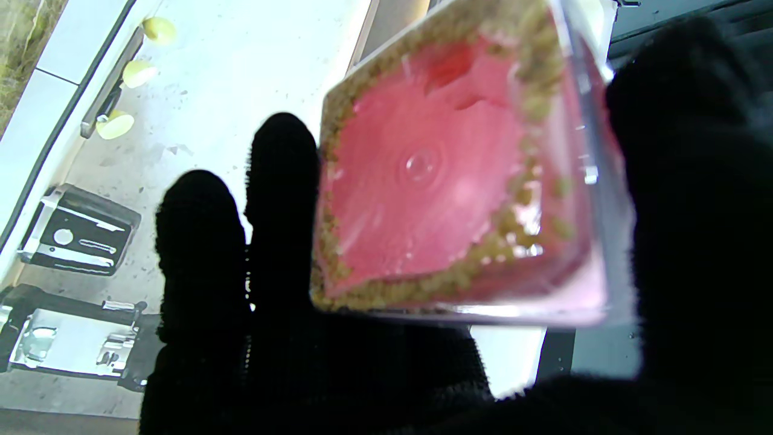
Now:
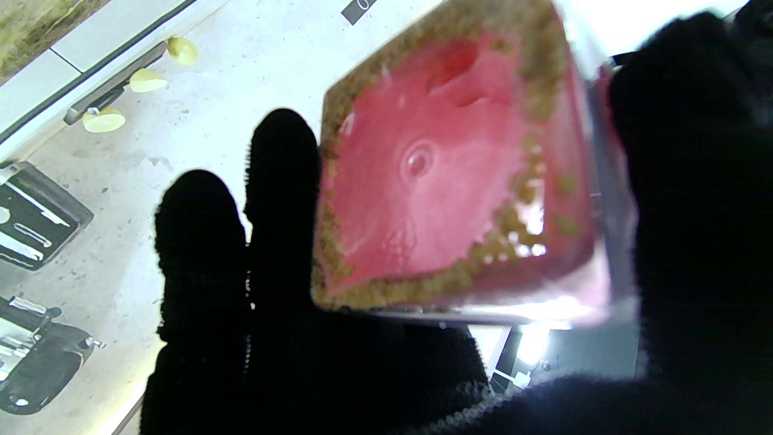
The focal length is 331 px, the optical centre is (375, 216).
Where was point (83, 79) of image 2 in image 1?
[81, 91]
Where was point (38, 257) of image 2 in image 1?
[110, 263]
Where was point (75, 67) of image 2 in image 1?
[70, 81]
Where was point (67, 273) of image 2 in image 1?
[139, 271]
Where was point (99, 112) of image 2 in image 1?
[108, 118]
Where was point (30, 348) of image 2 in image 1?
[134, 339]
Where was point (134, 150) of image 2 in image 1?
[152, 144]
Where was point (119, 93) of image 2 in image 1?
[118, 94]
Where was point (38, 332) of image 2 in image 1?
[135, 325]
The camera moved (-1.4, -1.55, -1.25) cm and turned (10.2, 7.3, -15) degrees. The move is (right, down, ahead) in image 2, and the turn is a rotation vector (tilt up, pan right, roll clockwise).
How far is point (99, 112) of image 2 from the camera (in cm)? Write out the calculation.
Match in image 1: (108, 118)
Lens distortion: small
Corrected for the turn = (108, 118) rotated by (-10.2, -7.3, 15) degrees = (80, 98)
Shift in x = 80 - 99 = -19 px
Pixels from centre = 80 - 375 = -295 px
Depth = (focal length * move right - pixels from centre * move ahead) / shift = (331 * (-1.4) - (-295) * (-1.25)) / (-19) = (-463.4 - 368.75) / (-19) = -832.15 / (-19) = 43.8 cm
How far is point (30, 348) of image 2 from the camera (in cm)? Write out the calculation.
Match in image 1: (134, 339)
Lens distortion: too large to triangulate
Depth by eye ≈ 40.0 cm
